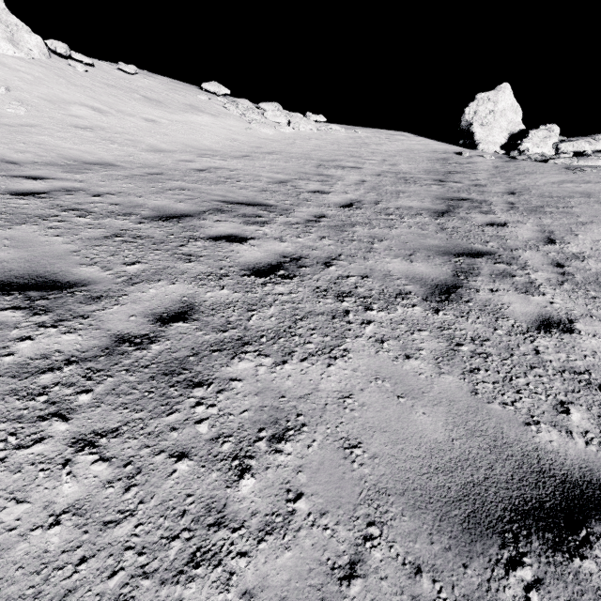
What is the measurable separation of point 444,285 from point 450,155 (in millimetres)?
13395

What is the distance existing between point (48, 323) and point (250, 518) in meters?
2.08

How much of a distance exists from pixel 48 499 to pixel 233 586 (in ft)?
3.00

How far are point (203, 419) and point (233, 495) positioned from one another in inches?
19.2

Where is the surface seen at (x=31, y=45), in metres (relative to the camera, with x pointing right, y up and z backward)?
(-10.37, 9.83, -11.59)

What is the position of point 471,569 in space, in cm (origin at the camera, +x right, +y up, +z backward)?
(75, -118, -131)

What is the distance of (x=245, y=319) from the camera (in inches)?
108

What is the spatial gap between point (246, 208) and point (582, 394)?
5.27 meters

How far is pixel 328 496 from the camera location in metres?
1.50

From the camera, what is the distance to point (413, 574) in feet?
4.18

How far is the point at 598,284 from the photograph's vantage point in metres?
4.41

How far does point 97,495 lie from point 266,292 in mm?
2164

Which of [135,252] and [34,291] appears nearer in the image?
[34,291]

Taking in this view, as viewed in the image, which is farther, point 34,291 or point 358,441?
point 34,291

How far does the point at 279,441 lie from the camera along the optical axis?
173cm

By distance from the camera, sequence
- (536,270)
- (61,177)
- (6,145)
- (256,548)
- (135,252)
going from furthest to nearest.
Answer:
1. (6,145)
2. (61,177)
3. (536,270)
4. (135,252)
5. (256,548)

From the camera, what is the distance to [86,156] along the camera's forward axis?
24.0 feet

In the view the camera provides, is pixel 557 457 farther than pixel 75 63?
No

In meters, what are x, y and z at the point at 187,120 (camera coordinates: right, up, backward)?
(-4.71, 7.49, -12.51)

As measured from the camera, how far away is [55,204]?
14.6ft

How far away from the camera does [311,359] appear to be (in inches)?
93.8

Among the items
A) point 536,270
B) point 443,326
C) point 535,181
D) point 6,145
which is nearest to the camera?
point 443,326

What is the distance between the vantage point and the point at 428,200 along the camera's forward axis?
7.95m
